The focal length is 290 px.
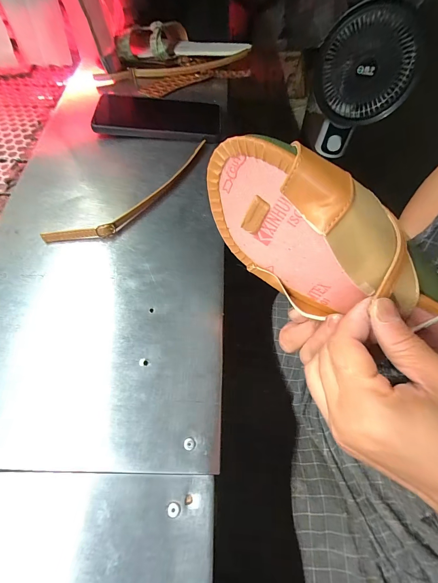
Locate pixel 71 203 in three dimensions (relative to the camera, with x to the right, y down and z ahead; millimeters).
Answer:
(-161, -96, 313)

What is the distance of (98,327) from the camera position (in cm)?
24.6

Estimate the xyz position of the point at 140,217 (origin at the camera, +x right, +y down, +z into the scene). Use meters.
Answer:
(-0.082, -0.077, 0.302)

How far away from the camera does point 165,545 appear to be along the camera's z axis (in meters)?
0.180

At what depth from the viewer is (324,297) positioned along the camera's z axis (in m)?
0.211

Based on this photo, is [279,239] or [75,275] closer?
[279,239]

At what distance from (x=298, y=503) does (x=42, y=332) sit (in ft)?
0.969

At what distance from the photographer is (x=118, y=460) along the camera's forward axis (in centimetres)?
20.0

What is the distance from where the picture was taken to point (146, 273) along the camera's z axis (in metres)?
0.273

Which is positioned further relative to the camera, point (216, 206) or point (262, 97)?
point (262, 97)

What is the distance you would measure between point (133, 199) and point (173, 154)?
93 mm

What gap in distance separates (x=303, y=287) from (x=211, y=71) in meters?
0.420

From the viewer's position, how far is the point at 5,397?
219mm

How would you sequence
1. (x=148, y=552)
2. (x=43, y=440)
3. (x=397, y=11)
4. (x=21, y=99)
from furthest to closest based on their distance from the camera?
(x=397, y=11)
(x=21, y=99)
(x=43, y=440)
(x=148, y=552)

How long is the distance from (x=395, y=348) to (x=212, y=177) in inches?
5.74

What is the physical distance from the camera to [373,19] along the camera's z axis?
0.636 metres

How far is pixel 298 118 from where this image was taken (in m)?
1.319

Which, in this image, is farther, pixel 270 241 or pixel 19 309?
pixel 19 309

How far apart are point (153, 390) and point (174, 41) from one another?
57.8 cm

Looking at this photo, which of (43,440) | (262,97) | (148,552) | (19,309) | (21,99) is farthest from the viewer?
(262,97)

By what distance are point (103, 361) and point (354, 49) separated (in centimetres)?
87.7

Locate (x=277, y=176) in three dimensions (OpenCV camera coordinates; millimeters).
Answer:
(33, -66, 165)

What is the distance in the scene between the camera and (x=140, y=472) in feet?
0.645
